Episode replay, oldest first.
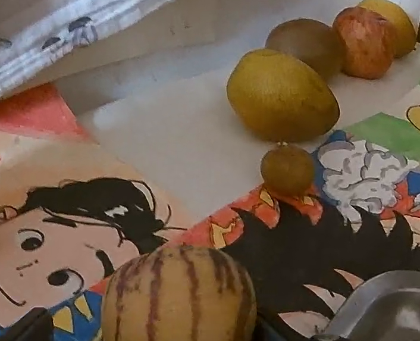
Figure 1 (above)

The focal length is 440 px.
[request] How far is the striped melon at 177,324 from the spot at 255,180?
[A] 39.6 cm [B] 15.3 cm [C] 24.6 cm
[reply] B
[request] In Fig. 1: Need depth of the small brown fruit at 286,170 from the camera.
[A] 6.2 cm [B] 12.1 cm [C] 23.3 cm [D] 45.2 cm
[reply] C
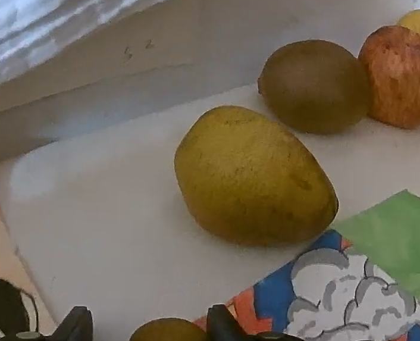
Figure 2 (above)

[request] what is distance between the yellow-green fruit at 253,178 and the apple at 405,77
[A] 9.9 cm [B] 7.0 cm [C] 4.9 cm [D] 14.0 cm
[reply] D
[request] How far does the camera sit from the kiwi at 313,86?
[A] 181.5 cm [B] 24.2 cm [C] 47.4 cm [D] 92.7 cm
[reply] B
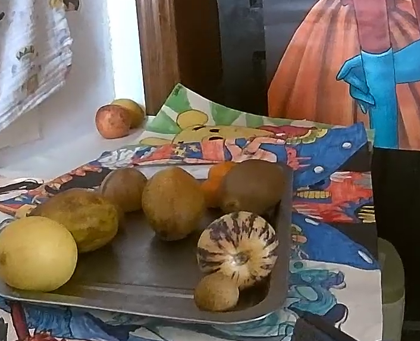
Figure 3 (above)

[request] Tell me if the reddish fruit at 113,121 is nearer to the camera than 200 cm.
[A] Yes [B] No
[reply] A
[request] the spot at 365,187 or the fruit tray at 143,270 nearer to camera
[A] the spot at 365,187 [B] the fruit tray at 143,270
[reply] B
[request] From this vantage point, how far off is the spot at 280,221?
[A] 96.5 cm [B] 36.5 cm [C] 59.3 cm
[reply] B
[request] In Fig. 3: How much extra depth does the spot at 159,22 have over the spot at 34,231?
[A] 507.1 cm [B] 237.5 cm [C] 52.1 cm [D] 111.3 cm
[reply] C
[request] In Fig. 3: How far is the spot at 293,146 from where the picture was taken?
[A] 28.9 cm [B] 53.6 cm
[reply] B
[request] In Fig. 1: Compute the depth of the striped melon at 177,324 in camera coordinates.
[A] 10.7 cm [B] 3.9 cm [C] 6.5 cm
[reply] A
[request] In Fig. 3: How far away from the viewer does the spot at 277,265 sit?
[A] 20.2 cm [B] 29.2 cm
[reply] B
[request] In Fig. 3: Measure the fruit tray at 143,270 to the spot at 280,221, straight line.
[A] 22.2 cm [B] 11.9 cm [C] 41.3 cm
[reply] B
